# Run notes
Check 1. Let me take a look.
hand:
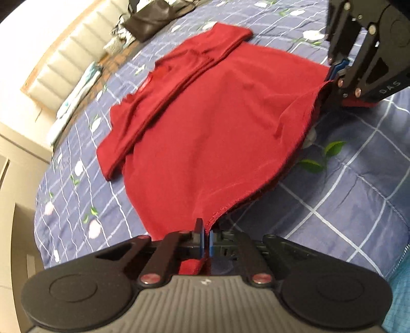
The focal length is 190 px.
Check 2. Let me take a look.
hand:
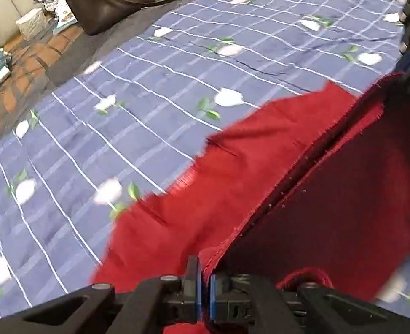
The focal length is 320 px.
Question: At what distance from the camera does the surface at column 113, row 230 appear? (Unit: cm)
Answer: approximately 39.5 centimeters

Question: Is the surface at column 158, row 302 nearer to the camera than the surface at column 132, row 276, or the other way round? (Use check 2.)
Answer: the surface at column 158, row 302

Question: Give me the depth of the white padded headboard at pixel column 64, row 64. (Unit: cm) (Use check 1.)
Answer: approximately 102.5 centimeters

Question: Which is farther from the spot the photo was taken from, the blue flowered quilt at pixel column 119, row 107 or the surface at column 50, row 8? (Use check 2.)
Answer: the surface at column 50, row 8

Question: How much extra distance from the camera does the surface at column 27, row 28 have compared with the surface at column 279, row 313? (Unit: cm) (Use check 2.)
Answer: approximately 113.5 centimeters

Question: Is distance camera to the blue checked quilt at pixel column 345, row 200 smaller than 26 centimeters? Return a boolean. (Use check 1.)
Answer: true

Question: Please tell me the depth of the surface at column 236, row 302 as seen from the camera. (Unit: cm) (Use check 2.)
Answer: approximately 9.4 centimeters

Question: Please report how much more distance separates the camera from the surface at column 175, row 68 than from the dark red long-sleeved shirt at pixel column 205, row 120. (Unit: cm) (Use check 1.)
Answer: approximately 10.3 centimeters

